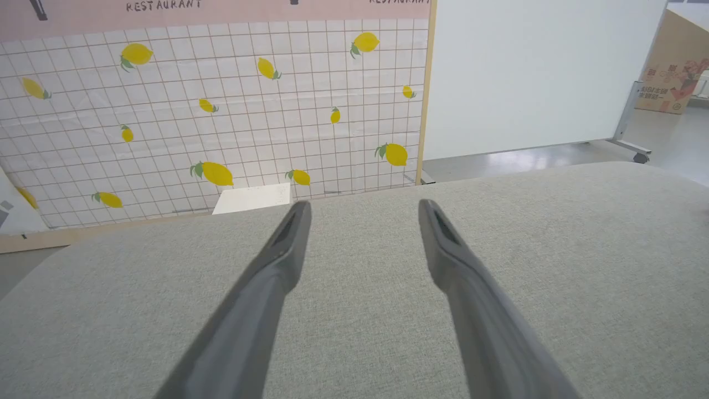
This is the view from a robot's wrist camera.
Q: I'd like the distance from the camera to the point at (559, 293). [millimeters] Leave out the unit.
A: 246
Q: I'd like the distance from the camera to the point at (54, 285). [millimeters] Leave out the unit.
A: 292
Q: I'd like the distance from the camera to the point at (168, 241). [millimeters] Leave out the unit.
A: 349
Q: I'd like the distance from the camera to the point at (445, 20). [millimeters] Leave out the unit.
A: 939
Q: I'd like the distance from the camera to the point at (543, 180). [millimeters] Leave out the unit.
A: 455
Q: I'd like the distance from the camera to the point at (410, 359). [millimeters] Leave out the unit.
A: 203
